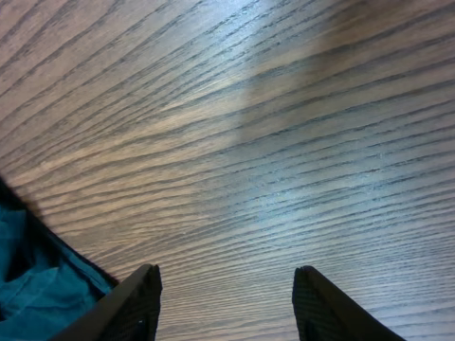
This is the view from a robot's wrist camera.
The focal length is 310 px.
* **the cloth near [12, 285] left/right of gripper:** Left.
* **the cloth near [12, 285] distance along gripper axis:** 115mm.
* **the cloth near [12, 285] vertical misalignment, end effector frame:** Down: 121mm.
